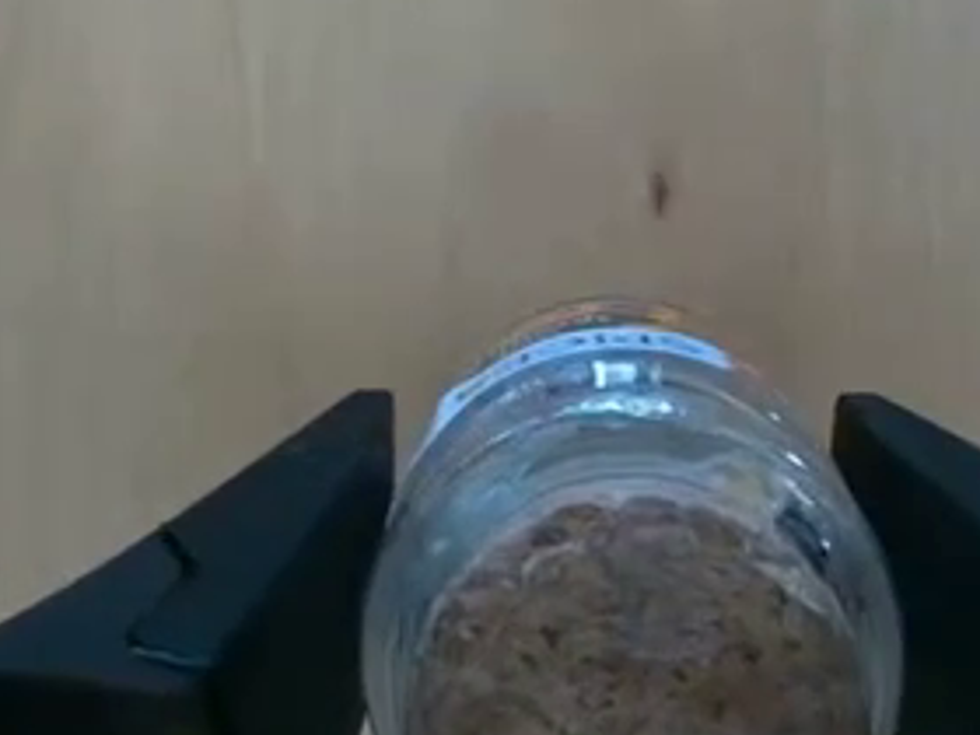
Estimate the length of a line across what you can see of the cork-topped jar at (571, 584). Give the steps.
Real span ≈ 3.6 cm
Opposite edges: (372, 584), (890, 584)
Apparent span = 890 - 372 = 518 px
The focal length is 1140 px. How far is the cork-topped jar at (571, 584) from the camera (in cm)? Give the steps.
Distance from the camera = focal length * real span / apparent span = 1140 * 3.6 / 518 = 7.9 cm
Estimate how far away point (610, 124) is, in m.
0.128
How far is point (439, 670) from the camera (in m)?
0.074
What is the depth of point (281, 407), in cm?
13.2
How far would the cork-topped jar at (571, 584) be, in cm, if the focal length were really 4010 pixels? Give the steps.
Distance from the camera = focal length * real span / apparent span = 4010 * 3.6 / 518 = 27.9 cm
